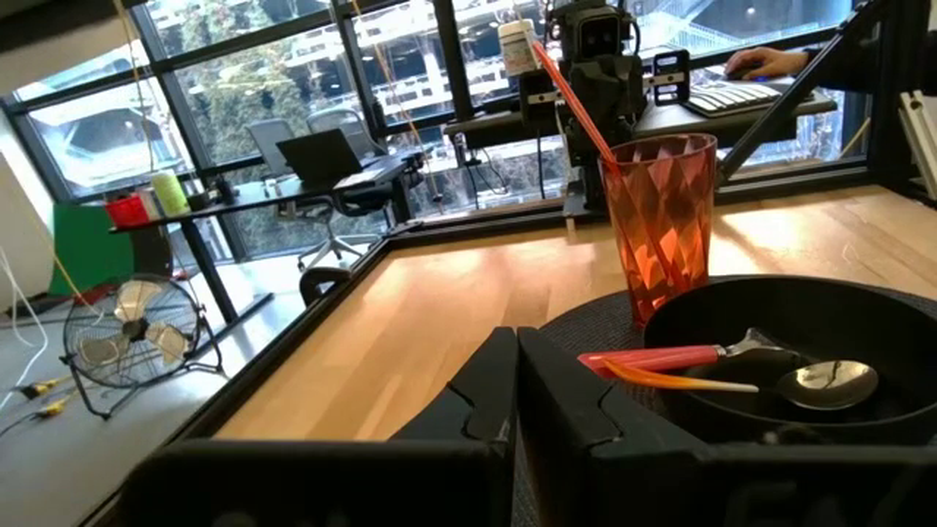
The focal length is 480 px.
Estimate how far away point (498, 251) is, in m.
0.705
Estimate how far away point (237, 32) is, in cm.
328.0
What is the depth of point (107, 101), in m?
3.546
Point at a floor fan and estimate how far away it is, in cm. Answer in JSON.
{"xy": [135, 331], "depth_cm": 229.6}
